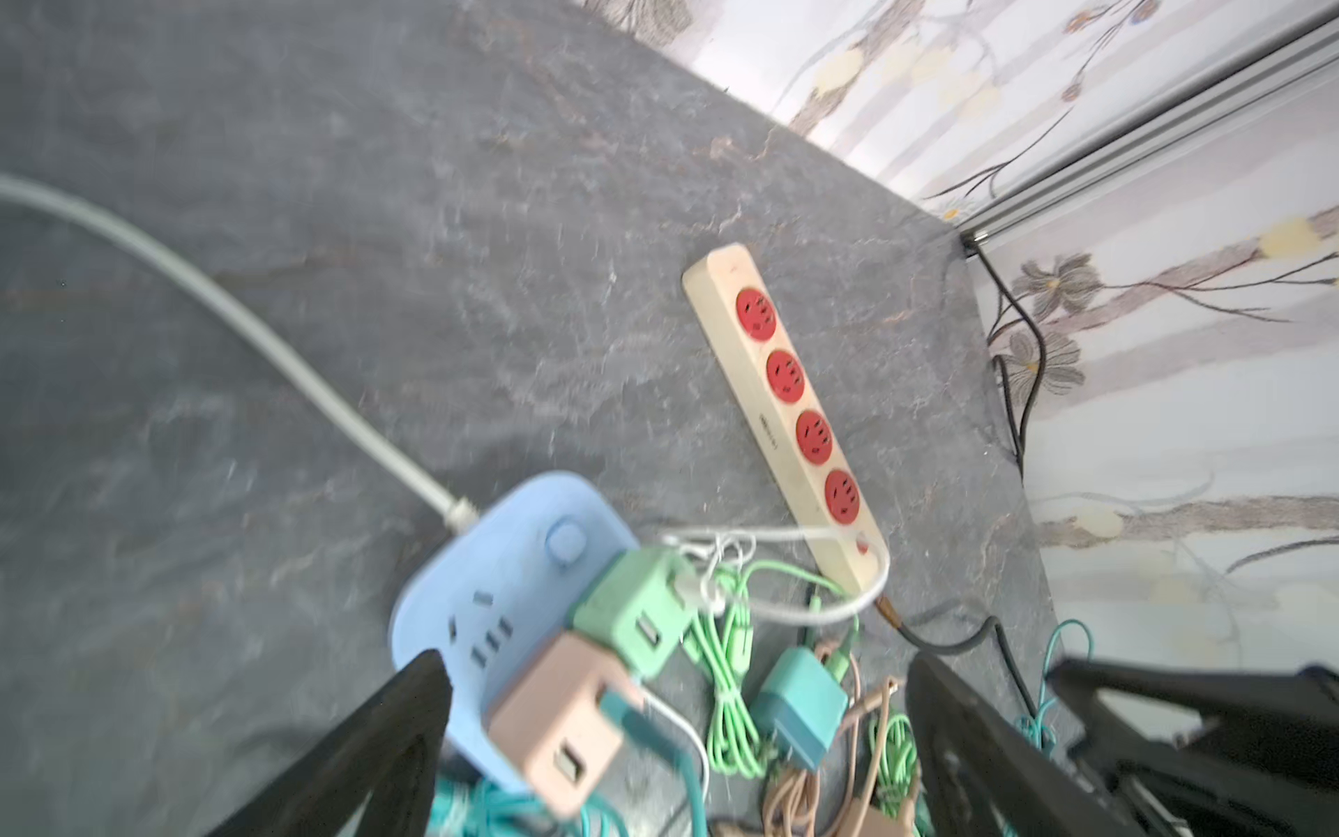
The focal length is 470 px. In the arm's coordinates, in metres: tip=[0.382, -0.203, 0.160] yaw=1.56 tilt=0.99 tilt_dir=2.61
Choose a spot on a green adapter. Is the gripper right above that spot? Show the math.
Green adapter: pixel (630, 614)
Going straight down, the gripper lands at: (501, 639)
Error right in the image ≈ 0.028 m
Error up in the image ≈ 0.008 m
Image right, in the arm's axes = (cos(yaw), sin(yaw)) = (cos(1.56), sin(1.56)) = (0.011, 1.000)
Image up, in the arm's axes = (-sin(yaw), cos(yaw)) = (-1.000, 0.011)
Move = error right × image right + error up × image up = 0.028 × (0.011, 1.000) + 0.008 × (-1.000, 0.011) = (-0.008, 0.028) m
New position = tip + move = (0.382, -0.203) + (-0.008, 0.028) = (0.374, -0.175) m
Distance to move = √((-0.008)² + 0.028²) = 0.029 m
Lined up (within 0.02 m)? 0.029 ≥ 0.02, so no
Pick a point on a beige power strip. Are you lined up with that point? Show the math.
Beige power strip: pixel (722, 283)
Going straight down, the gripper lands at: (501, 639)
Error right in the image ≈ 0.116 m
Error up in the image ≈ 0.195 m
Image right, in the arm's axes = (cos(yaw), sin(yaw)) = (cos(1.56), sin(1.56)) = (0.011, 1.000)
Image up, in the arm's axes = (-sin(yaw), cos(yaw)) = (-1.000, 0.011)
Move = error right × image right + error up × image up = 0.116 × (0.011, 1.000) + 0.195 × (-1.000, 0.011) = (-0.194, 0.118) m
New position = tip + move = (0.382, -0.203) + (-0.194, 0.118) = (0.188, -0.085) m
Distance to move = √((-0.194)² + 0.118²) = 0.227 m
Lined up (within 0.02 m)? 0.227 ≥ 0.02, so no
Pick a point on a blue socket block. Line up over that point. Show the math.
Blue socket block: pixel (797, 710)
Going straight down, the gripper lands at: (501, 639)
Error right in the image ≈ 0.161 m
Error up in the image ≈ -0.040 m
Image right, in the arm's axes = (cos(yaw), sin(yaw)) = (cos(1.56), sin(1.56)) = (0.011, 1.000)
Image up, in the arm's axes = (-sin(yaw), cos(yaw)) = (-1.000, 0.011)
Move = error right × image right + error up × image up = 0.161 × (0.011, 1.000) + (-0.040) × (-1.000, 0.011) = (0.042, 0.161) m
New position = tip + move = (0.382, -0.203) + (0.042, 0.161) = (0.424, -0.042) m
Distance to move = √(0.042² + 0.161²) = 0.166 m
Lined up already (within 0.02 m)? 0.166 ≥ 0.02, so no
